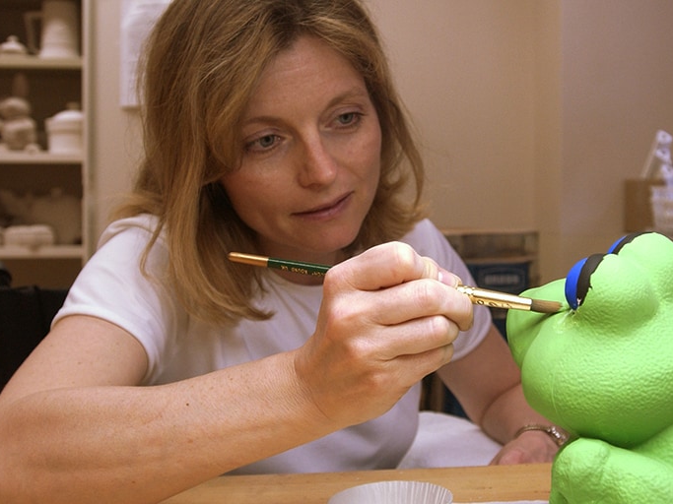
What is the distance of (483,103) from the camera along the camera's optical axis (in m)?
1.49

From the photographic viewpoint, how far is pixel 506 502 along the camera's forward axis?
78 cm

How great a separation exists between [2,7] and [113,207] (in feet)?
5.80

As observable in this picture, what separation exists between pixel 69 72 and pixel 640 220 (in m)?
1.83

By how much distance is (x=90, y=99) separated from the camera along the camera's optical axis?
222cm

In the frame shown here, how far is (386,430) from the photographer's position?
1.09 meters

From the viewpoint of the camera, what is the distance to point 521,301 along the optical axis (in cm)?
61

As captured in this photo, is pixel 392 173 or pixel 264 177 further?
pixel 392 173

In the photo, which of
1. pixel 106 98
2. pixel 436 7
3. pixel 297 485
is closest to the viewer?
pixel 297 485

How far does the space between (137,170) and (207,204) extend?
0.62 ft

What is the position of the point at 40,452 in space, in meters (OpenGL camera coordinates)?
(-0.27, -0.19, -0.70)

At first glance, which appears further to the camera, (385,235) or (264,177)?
(385,235)

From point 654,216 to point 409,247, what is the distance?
1265 mm

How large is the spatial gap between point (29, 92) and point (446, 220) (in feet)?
5.37

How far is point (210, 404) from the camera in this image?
679 mm

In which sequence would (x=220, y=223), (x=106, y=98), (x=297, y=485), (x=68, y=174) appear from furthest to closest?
(x=68, y=174)
(x=106, y=98)
(x=220, y=223)
(x=297, y=485)

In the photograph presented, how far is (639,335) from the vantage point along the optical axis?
1.80 ft

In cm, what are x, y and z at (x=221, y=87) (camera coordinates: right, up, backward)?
(-13, 19, -86)

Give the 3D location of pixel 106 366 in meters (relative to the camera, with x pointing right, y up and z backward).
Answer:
(-0.25, -0.12, -0.82)

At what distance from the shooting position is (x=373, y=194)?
101 cm

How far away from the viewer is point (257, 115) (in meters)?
0.87

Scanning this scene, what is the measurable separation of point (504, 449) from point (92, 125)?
65.2 inches

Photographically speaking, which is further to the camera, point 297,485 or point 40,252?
point 40,252
